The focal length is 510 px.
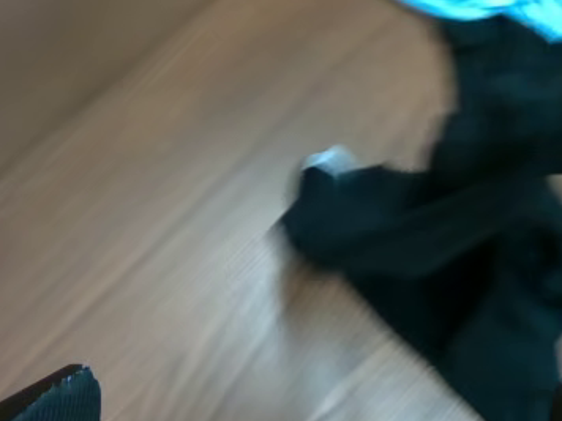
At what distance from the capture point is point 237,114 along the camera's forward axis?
0.536 metres

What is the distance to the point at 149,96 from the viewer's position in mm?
548

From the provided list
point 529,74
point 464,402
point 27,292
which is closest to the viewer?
point 464,402

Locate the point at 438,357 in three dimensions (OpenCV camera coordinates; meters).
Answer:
(0.140, 0.131, 0.444)

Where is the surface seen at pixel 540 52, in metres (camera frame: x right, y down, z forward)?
(0.280, -0.171, 0.529)

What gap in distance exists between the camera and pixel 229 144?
1.723ft

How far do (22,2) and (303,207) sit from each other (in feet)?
0.912

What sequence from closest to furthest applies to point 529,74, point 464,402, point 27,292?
point 464,402 < point 27,292 < point 529,74

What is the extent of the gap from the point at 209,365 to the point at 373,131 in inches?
10.85

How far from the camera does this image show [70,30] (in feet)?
1.501

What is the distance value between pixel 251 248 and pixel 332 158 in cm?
12.1

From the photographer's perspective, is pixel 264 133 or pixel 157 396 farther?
pixel 264 133

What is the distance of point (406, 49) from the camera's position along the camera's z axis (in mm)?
552

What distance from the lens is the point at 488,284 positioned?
45.0 cm

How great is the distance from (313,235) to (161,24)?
0.276 metres

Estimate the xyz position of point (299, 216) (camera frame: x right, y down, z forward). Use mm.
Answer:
(18, 6, 485)

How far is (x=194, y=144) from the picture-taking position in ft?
1.729

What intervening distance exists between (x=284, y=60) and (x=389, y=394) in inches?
13.91

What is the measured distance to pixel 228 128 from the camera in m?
0.531

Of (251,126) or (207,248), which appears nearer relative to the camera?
(207,248)

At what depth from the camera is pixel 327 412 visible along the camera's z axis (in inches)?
17.17

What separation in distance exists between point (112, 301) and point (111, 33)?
0.823 ft

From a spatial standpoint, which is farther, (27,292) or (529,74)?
(529,74)
